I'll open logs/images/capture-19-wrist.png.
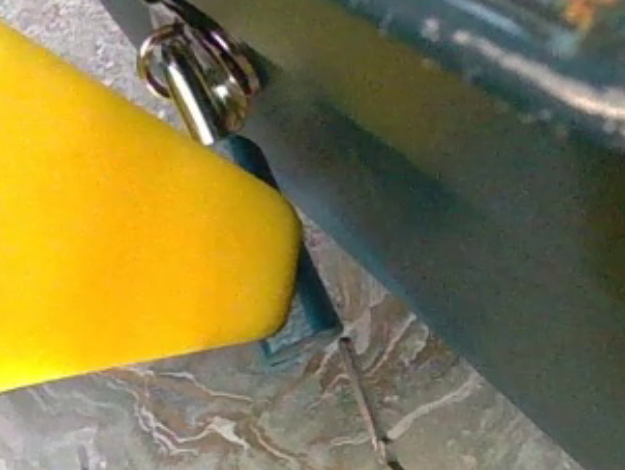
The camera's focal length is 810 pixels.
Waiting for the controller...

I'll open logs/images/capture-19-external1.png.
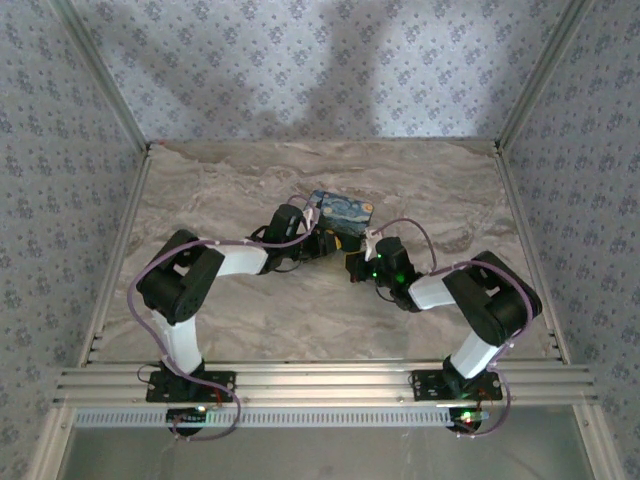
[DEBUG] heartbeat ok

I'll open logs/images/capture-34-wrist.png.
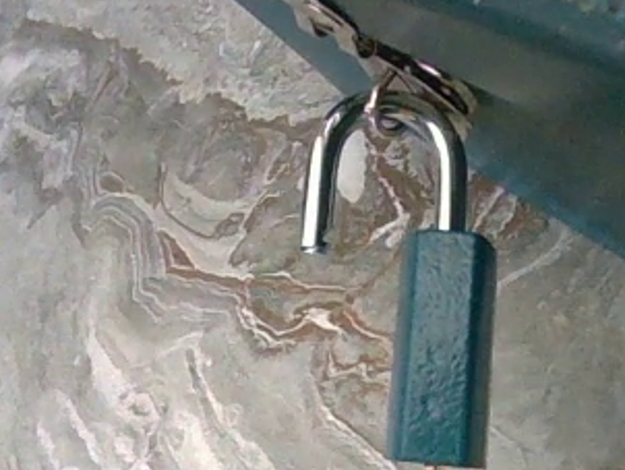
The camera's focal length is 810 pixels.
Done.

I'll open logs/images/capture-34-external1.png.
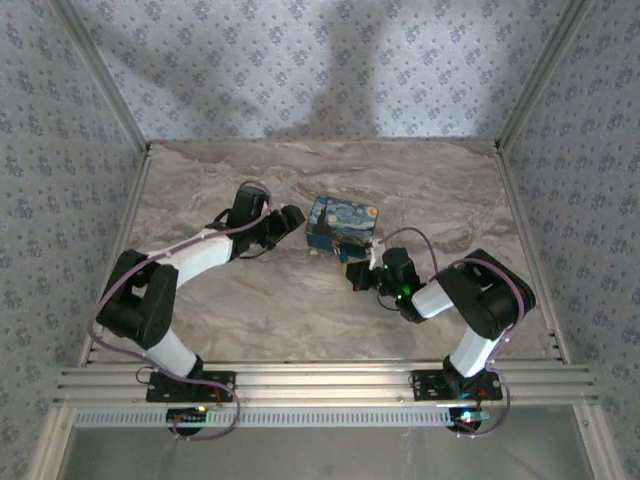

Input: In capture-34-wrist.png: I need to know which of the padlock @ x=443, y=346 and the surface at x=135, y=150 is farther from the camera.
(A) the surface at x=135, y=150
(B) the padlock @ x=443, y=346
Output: A
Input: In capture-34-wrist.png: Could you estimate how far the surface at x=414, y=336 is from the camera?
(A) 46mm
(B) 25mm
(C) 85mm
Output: C
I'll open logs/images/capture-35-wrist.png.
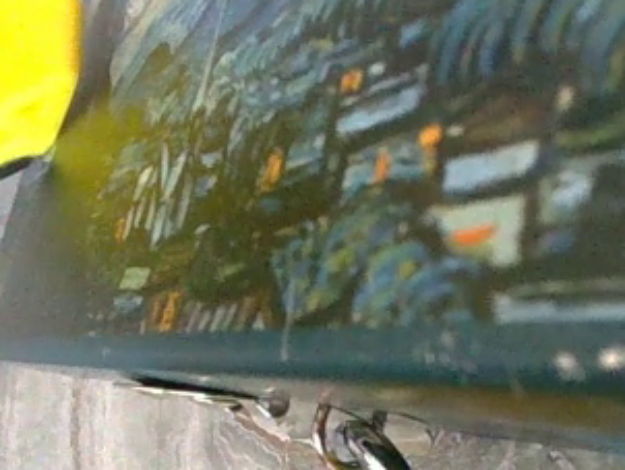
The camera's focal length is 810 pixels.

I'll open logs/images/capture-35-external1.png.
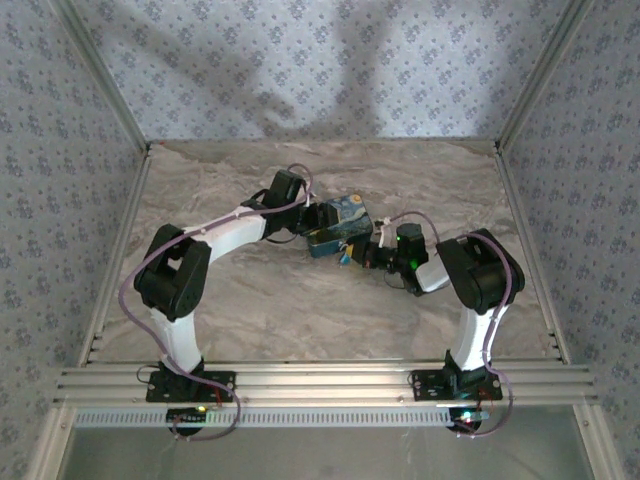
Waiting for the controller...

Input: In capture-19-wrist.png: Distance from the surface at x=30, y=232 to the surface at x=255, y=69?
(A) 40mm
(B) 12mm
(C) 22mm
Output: A
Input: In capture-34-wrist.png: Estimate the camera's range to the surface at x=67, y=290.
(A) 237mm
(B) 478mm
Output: A
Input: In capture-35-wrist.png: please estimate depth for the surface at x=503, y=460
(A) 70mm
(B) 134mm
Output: B
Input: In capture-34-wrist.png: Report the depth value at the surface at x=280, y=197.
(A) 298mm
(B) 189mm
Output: B
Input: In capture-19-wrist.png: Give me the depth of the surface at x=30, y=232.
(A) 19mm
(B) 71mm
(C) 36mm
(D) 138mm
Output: B
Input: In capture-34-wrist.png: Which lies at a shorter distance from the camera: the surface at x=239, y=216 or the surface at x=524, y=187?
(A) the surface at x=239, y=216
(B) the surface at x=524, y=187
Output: B
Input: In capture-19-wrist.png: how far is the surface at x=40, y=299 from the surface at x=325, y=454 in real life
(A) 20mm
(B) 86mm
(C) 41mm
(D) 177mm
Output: B
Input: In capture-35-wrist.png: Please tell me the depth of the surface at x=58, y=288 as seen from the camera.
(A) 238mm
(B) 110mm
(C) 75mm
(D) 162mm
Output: B
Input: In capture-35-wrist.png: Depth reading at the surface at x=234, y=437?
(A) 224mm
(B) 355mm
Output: A
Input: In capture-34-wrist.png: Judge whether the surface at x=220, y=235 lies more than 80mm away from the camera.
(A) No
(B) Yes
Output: B
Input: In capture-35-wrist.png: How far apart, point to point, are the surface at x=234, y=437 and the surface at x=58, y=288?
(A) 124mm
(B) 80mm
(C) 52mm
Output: A
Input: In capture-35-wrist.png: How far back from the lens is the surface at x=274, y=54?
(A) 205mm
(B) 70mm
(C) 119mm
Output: B
